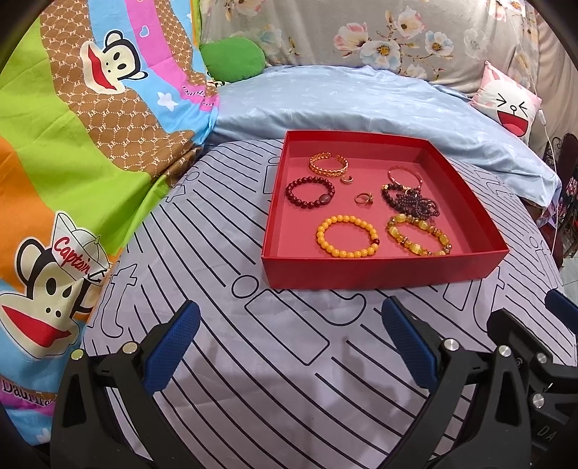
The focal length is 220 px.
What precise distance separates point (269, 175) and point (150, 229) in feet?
0.624

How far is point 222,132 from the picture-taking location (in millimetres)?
463

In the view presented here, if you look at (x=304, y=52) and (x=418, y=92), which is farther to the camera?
(x=304, y=52)

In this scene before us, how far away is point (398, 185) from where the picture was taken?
282 mm

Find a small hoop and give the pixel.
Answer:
(348,179)

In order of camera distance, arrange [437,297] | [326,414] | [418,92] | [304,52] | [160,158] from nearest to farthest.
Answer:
[326,414] → [437,297] → [160,158] → [418,92] → [304,52]

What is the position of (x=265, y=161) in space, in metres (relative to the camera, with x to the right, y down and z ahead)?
(-0.039, -0.121, 0.354)

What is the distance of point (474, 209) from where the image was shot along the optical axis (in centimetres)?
19.7

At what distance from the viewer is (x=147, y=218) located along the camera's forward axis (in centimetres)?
28.1

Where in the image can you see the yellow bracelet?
(348, 236)

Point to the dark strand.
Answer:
(412, 202)

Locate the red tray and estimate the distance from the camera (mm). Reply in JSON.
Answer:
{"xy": [383, 278], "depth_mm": 173}

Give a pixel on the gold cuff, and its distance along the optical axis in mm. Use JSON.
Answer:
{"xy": [328, 164], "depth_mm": 330}

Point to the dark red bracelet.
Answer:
(310, 192)

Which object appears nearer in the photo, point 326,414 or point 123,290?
point 326,414

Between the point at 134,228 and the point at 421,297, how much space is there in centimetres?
38.5

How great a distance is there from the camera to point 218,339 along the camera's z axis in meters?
0.168

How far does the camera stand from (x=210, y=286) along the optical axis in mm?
203

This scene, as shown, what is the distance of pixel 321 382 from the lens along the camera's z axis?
0.140 meters

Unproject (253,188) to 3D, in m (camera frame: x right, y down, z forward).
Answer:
(-0.050, -0.064, 0.304)

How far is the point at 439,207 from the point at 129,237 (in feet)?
1.457

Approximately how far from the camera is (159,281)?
20.7 cm

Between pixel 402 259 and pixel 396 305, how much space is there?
0.072m
